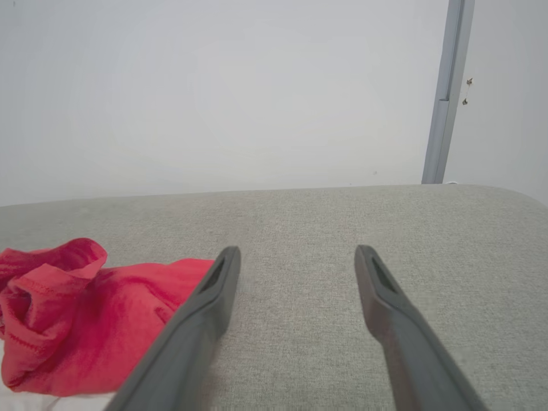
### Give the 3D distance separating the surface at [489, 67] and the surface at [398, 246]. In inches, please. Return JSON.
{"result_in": 19}

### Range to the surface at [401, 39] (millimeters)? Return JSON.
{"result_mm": 499}

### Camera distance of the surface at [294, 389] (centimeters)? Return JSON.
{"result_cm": 18}

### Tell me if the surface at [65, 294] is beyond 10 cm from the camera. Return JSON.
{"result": true}

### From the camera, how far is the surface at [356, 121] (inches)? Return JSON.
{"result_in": 22}

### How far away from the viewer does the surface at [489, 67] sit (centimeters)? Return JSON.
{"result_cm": 53}

